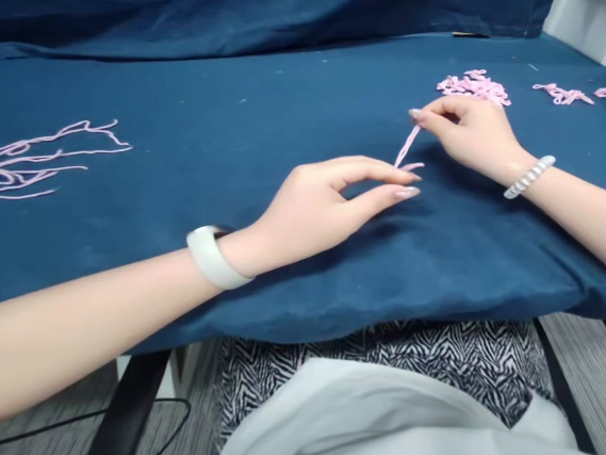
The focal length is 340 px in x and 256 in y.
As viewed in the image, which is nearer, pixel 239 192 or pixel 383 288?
pixel 383 288

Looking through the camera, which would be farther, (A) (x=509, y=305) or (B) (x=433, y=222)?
(B) (x=433, y=222)

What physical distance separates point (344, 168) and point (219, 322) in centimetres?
16.1

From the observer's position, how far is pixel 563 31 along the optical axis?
1.527 feet

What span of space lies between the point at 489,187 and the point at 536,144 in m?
0.130

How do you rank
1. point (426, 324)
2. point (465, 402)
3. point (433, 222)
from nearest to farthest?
point (433, 222), point (465, 402), point (426, 324)

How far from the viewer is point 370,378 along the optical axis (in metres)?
0.366

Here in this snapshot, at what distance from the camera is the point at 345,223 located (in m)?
0.224

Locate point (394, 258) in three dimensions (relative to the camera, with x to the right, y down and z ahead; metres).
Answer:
(0.071, 0.032, 0.264)

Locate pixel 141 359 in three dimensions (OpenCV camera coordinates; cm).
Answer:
(-13.6, 14.9, 38.5)

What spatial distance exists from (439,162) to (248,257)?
8.47 inches

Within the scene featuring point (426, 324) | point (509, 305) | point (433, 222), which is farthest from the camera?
point (426, 324)

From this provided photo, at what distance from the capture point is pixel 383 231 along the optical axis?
281 mm

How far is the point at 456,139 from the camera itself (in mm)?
245

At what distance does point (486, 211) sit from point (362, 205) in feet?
0.432

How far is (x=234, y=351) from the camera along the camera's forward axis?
0.488 metres

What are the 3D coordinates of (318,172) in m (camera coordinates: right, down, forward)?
(0.010, -0.047, 0.218)

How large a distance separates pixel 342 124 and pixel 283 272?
0.807 feet

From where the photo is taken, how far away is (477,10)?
0.491m

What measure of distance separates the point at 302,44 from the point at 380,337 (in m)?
0.654

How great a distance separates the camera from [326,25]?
0.537 meters

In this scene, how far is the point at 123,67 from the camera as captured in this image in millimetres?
608
